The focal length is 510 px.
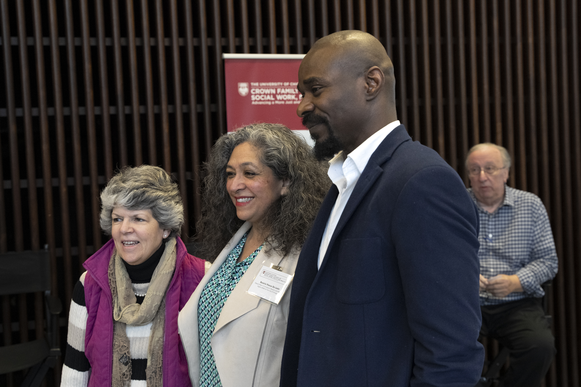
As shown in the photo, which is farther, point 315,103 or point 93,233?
point 93,233

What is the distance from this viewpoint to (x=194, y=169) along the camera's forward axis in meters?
3.92

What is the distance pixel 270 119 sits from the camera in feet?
12.4

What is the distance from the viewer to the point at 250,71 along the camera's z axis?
3764 mm

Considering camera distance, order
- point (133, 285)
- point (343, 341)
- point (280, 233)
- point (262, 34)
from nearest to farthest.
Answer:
1. point (343, 341)
2. point (280, 233)
3. point (133, 285)
4. point (262, 34)

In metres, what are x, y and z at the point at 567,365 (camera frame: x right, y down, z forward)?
(2.33, 1.45, 4.30)

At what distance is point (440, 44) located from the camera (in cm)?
426

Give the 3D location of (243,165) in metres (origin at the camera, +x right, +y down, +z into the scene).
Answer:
(-0.17, -0.10, 1.85)

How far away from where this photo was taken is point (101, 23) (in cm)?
365

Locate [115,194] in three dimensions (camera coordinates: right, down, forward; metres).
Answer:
(-0.72, 0.01, 2.11)

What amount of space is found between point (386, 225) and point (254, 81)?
112 inches

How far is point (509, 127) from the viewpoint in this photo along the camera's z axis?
13.9ft

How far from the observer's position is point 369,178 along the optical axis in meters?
1.17

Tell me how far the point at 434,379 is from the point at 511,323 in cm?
254

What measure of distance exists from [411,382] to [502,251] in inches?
102

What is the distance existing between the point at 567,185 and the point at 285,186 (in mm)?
3319

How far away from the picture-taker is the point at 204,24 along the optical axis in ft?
12.6

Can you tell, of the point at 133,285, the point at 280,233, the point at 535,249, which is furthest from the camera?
the point at 535,249

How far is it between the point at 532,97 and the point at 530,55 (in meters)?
0.34

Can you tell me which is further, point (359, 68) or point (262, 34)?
point (262, 34)

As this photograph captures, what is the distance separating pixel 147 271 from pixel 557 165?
3.60 meters

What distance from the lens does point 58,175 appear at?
368cm

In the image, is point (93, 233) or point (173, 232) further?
point (93, 233)
